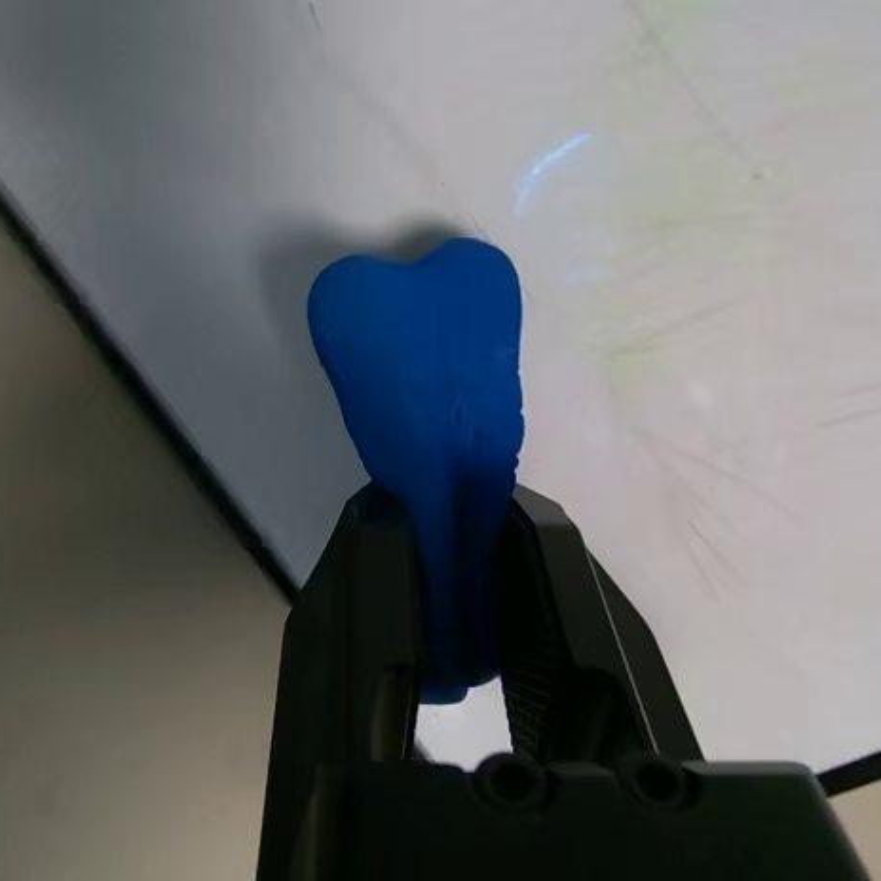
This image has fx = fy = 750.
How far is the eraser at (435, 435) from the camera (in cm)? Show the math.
Real size ≈ 6.8 cm
Endpoints: (407, 260), (475, 683)
Size in the image = sqrt((475 - 407)^2 + (683 - 260)^2) = 428 px
Depth = focal length * real size / size in the image = 750 * 6.8 / 428 = 11.9 cm
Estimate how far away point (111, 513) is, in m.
0.154
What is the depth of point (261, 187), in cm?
13.4
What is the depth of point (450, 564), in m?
0.117
